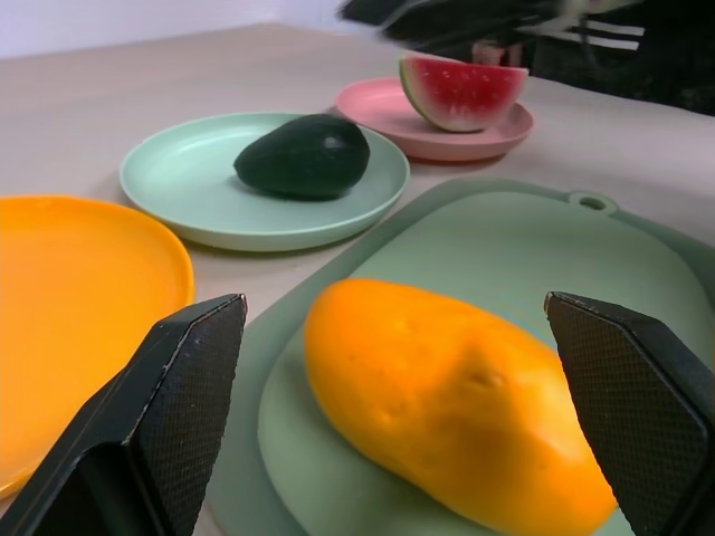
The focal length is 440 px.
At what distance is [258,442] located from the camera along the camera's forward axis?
0.499 feet

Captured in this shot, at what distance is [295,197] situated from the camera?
300 millimetres

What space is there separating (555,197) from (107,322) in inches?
11.73

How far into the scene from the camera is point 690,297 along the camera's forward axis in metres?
0.234

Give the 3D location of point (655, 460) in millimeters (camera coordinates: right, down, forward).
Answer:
(44, 28, 65)

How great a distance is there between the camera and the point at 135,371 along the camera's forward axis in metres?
0.066

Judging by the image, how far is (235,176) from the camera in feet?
1.051

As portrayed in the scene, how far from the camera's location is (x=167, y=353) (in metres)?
0.068

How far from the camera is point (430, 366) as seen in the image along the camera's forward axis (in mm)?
122

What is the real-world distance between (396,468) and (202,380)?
0.232 feet

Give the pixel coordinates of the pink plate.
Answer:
(380, 106)

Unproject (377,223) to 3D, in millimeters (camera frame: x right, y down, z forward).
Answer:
(12, -30, 283)

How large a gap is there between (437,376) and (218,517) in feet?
0.262

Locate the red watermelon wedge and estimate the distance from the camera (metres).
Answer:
(463, 93), 0.367 metres

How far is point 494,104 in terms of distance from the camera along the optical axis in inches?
14.90

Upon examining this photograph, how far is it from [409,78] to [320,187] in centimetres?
14.6

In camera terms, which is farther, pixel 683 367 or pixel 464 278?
pixel 464 278

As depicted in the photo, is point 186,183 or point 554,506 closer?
point 554,506
